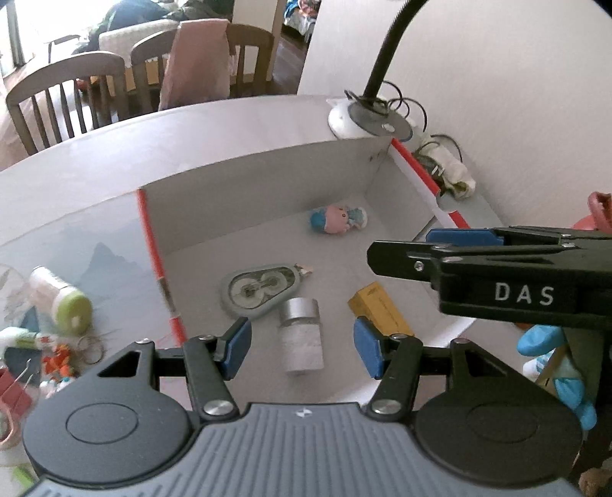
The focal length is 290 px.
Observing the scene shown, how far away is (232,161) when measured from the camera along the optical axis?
0.735ft

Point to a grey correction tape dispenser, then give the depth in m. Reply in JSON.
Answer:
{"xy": [262, 289], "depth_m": 0.268}

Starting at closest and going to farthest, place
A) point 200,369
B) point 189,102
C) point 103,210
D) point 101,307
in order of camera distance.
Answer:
point 200,369 → point 101,307 → point 103,210 → point 189,102

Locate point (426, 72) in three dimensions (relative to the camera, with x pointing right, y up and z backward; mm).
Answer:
(279, 415, -512)

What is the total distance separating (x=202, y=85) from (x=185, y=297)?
29.94 inches

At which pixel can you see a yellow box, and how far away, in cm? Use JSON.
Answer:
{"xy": [381, 310], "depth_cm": 26.2}

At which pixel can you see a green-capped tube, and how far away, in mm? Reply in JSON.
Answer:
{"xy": [61, 298], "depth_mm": 187}

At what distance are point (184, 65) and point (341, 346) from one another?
0.84 m

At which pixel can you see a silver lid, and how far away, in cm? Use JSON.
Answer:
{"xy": [300, 309], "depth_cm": 24.2}

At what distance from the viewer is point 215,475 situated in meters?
0.04

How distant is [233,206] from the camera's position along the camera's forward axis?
26.8 centimetres

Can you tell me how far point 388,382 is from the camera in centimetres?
7.1

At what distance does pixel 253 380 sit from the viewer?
0.23m

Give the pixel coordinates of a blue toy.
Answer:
(562, 367)

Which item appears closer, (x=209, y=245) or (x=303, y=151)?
(x=303, y=151)

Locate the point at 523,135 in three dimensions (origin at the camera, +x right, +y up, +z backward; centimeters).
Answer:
(40.9, 22.3, -38.0)

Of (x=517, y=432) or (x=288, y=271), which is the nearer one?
(x=517, y=432)

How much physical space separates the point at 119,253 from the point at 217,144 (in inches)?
8.12

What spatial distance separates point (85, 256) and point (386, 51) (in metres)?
0.51

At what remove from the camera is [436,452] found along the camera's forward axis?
0.04 meters

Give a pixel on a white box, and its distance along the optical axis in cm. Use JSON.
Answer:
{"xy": [237, 164], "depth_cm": 23.1}

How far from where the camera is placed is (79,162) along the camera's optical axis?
31.1 cm

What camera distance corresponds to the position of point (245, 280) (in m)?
0.27
